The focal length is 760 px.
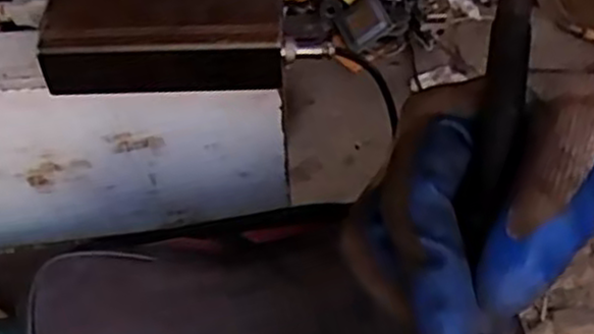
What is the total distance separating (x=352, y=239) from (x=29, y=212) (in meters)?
0.38

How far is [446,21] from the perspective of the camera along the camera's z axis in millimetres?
1731

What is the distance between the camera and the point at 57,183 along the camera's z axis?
549 millimetres

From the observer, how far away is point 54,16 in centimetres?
47.1

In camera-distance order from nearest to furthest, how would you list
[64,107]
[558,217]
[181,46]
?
[558,217] → [181,46] → [64,107]

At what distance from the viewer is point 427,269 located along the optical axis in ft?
0.75

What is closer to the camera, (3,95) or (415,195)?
(415,195)

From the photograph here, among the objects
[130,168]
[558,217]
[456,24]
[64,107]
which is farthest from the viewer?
[456,24]

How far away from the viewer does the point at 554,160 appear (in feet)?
0.75

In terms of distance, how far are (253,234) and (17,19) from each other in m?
0.21

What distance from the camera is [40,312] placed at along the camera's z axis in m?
0.37

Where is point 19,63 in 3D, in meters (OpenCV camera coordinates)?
(-0.178, -0.066, 0.492)

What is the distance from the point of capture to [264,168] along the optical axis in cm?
55.1

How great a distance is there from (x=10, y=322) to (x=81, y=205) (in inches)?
5.05

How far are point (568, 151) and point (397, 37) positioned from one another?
4.979 feet

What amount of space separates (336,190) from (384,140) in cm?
16.8

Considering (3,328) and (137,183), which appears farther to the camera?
(137,183)

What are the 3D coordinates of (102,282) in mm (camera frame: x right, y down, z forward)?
(-98, 59, 382)

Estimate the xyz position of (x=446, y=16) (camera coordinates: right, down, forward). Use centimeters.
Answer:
(33.3, -33.4, 173.3)

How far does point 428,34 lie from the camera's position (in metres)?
1.73

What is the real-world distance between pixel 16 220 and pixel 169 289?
243 millimetres

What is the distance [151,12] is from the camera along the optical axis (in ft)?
1.51

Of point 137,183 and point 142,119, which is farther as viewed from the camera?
point 137,183
